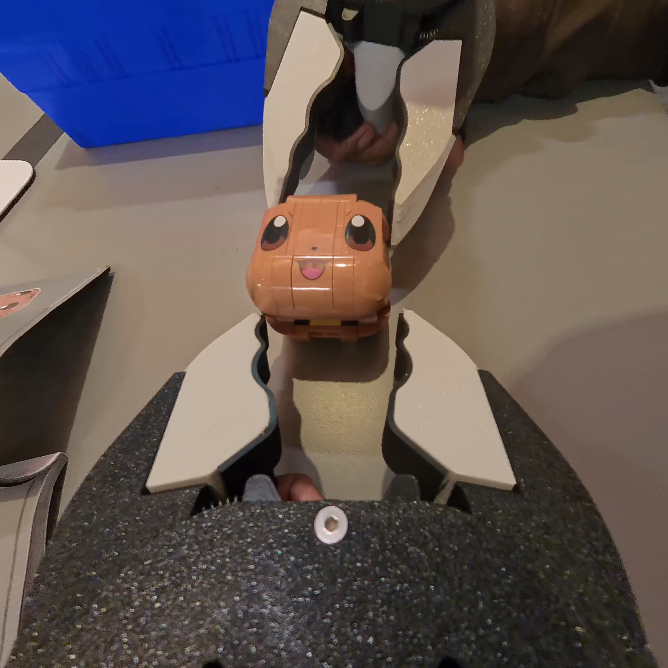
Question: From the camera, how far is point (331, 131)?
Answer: 17.9 cm.

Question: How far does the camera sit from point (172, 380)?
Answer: 8.7 cm.

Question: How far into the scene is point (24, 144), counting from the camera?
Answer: 29.7 cm.

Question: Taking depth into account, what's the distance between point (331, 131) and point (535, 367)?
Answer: 18.8 cm.

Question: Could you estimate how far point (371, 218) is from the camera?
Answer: 12.0 cm.

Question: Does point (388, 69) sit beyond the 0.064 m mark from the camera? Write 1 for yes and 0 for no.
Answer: 1

